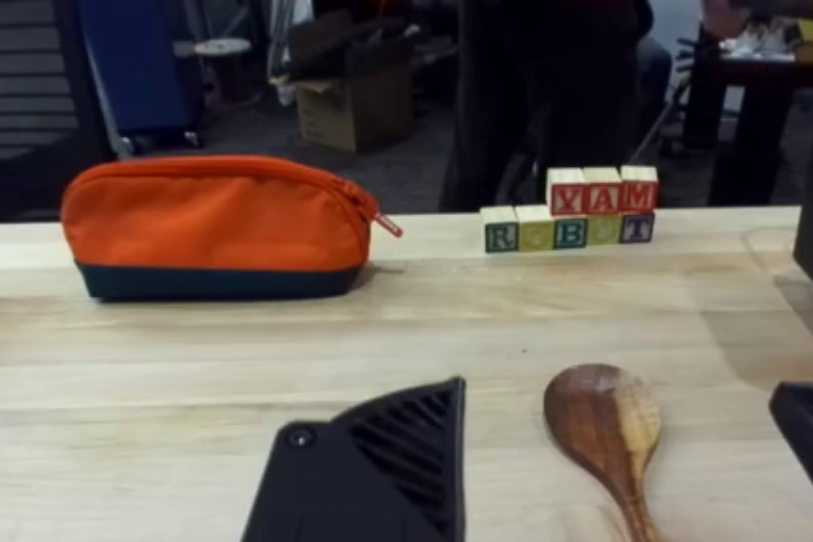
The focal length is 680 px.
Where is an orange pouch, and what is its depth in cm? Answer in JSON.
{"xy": [198, 228], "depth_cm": 51.8}
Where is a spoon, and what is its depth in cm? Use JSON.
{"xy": [599, 407], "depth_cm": 40.9}
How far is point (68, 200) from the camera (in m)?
0.517
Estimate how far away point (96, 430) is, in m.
0.426
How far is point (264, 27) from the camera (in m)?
3.833
